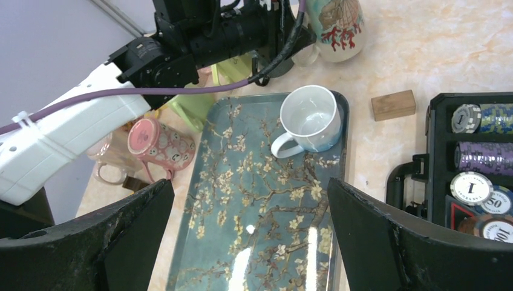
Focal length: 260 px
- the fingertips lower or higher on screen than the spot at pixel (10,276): higher
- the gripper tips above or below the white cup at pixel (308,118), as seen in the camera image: below
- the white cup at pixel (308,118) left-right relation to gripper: right
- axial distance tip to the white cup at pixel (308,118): 26.8cm
